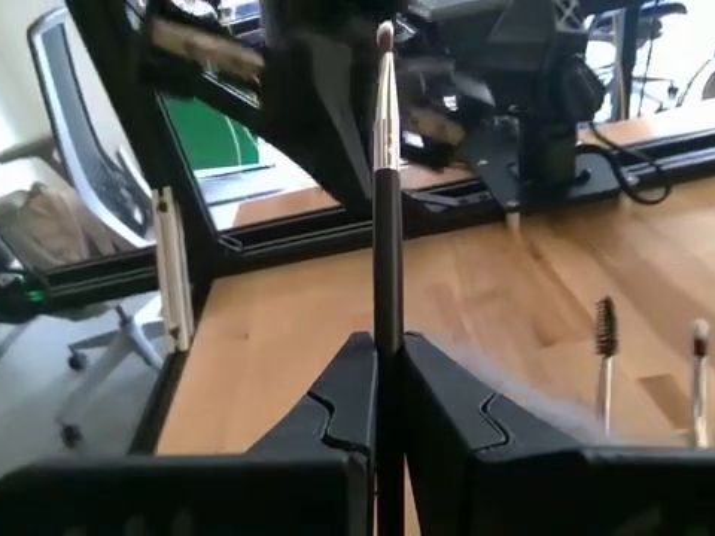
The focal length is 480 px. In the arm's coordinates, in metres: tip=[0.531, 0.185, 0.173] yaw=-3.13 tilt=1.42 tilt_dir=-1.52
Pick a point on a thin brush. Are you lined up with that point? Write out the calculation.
Thin brush: pixel (385, 177)
Going straight down, the gripper lands at: (394, 350)
Error right in the image ~ 0.006 m
Error up in the image ~ 0.011 m
Image right, in the arm's axes = (cos(yaw), sin(yaw)) = (cos(-3.13), sin(-3.13)) = (-1.000, -0.012)
Image up, in the arm's axes = (-sin(yaw), cos(yaw)) = (0.012, -1.000)
Move = error right * image right + error up * image up = 0.006 * (-1.000, -0.012) + 0.011 * (0.012, -1.000) = (-0.006, -0.011) m
Goal = tip + move = (0.531, 0.185) + (-0.006, -0.011) = (0.525, 0.174) m
Length of the move = sqrt((-0.006)**2 + (-0.011)**2) = 0.013 m
Lined up (within 0.02 m)? 0.013 < 0.02, so yes
